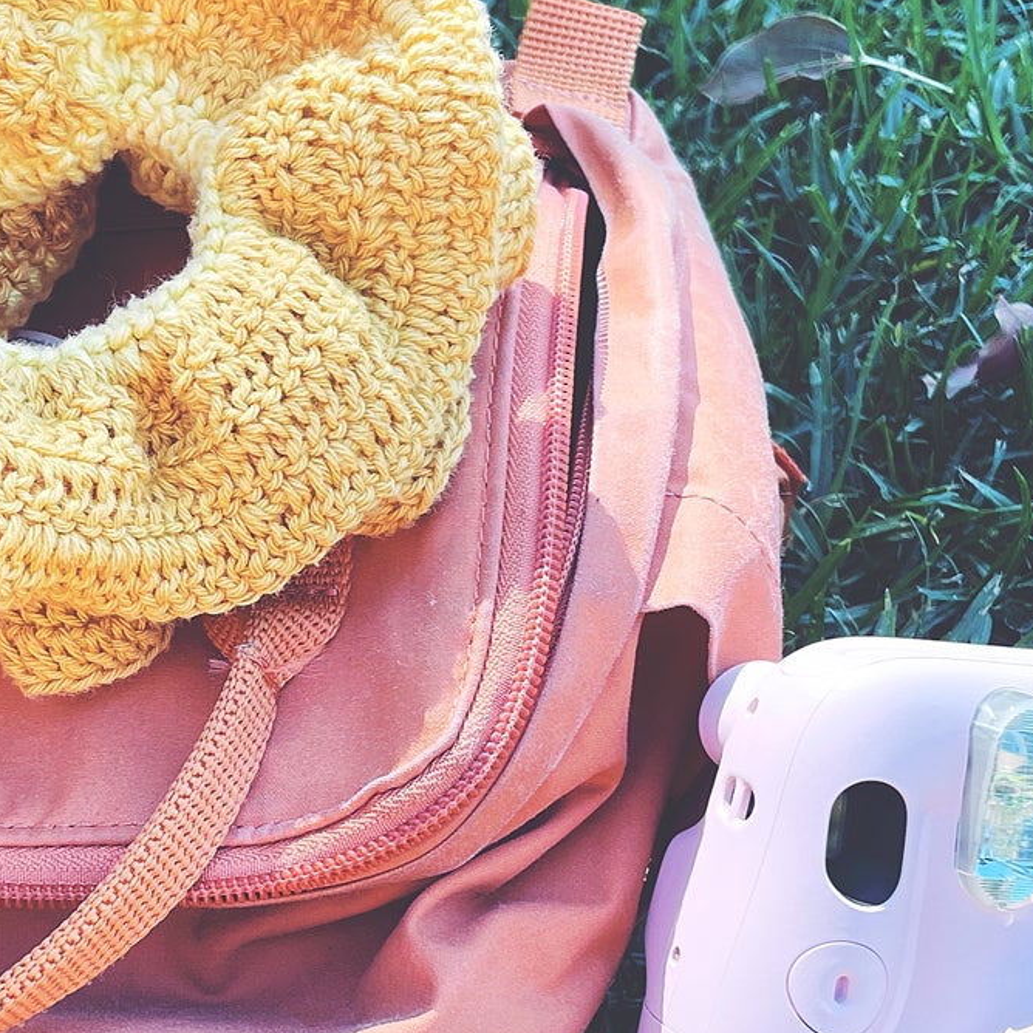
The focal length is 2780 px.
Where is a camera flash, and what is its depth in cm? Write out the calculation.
Location: (1013, 798)
Endpoints: (1001, 905), (1026, 693)
Size in pixels = sqrt((1026 - 1001)^2 + (905 - 693)^2) = 213 px
Actual size ≈ 3.1 cm
Distance = focal length * actual size / size in pixels = 2780 * 3.1 / 213 = 40.5 cm
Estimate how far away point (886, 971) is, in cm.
40.3
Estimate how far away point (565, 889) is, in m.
0.442
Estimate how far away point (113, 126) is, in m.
0.452
